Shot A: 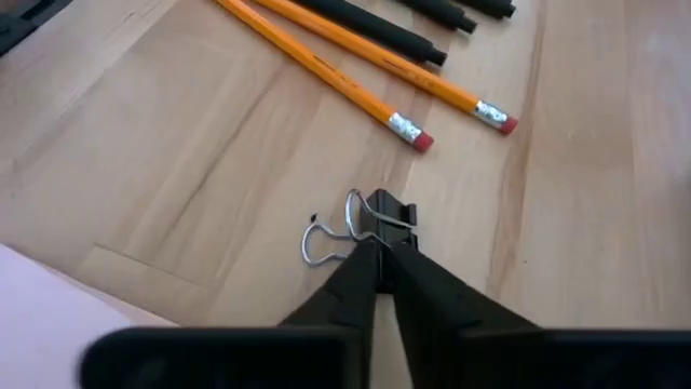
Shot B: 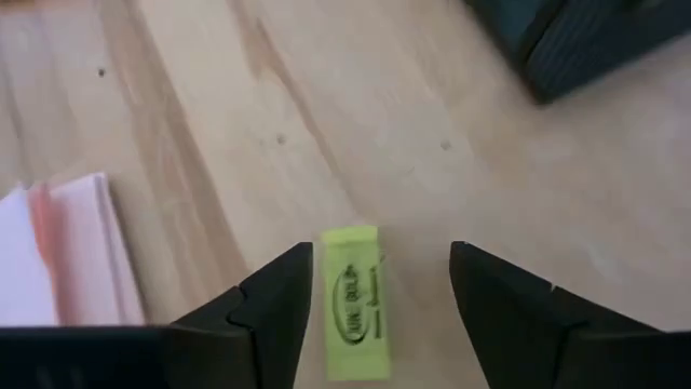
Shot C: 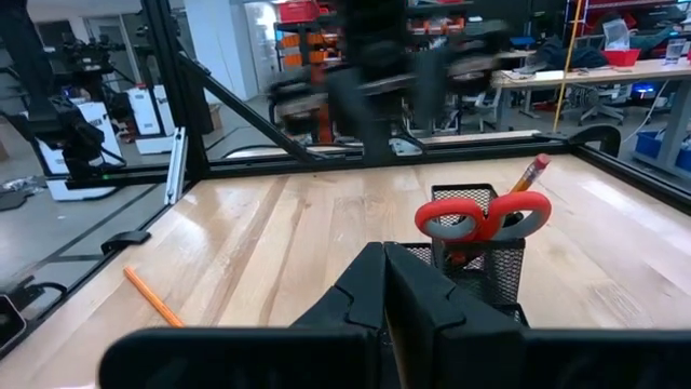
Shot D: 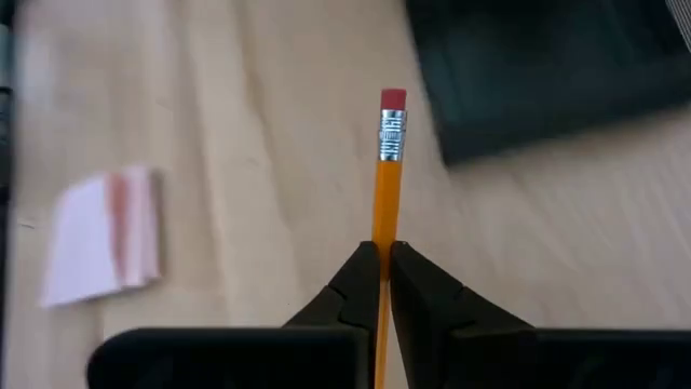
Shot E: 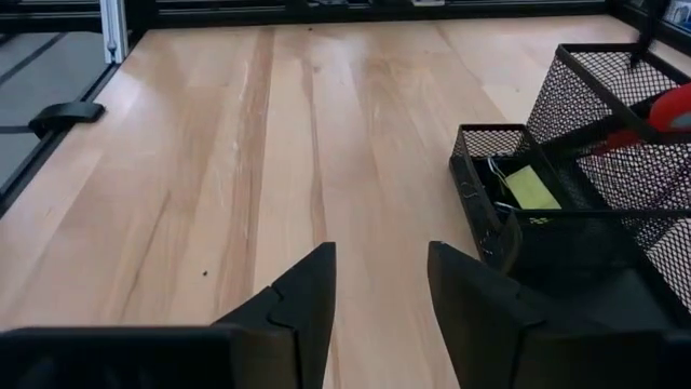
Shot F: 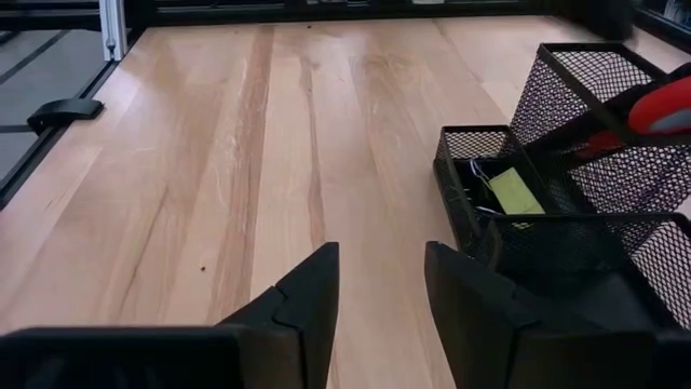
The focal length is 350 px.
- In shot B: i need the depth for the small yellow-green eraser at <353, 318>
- 11.6 cm
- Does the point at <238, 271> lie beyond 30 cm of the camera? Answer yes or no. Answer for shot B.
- no
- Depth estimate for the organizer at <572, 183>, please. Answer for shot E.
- 22.5 cm
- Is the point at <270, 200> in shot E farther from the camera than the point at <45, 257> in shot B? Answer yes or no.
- yes
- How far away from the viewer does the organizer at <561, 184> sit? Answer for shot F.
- 22.9 cm
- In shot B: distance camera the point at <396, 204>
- 12.8 cm
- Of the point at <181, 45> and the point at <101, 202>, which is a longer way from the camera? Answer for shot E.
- the point at <181, 45>
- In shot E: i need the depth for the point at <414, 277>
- 22.0 cm
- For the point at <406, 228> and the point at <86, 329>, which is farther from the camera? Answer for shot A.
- the point at <406, 228>
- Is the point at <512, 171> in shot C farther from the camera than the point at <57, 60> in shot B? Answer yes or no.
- yes
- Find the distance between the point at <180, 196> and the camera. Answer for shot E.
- 26.7 cm
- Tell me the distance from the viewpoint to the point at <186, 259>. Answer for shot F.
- 22.3 cm
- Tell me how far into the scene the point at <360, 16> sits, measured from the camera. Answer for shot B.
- 14.8 cm
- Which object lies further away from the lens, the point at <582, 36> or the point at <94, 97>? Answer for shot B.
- the point at <94, 97>
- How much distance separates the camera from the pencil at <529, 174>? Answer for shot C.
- 19.7 cm
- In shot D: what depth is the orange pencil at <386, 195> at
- 10.4 cm
